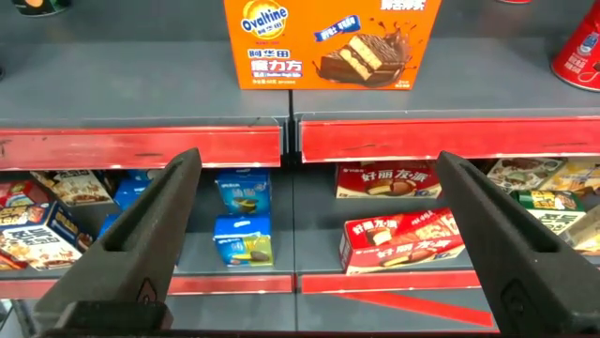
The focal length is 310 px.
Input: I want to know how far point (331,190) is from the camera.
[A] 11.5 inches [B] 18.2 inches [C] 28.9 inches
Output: [C] 28.9 inches
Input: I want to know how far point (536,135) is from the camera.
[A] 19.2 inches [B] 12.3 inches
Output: [B] 12.3 inches
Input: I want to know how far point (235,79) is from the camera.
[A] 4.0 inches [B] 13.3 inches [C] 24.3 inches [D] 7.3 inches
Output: [B] 13.3 inches
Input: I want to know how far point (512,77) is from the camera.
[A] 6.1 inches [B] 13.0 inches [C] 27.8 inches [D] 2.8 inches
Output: [B] 13.0 inches
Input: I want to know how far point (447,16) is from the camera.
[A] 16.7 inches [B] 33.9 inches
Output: [A] 16.7 inches
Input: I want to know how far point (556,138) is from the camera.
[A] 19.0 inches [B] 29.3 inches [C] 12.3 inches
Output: [C] 12.3 inches
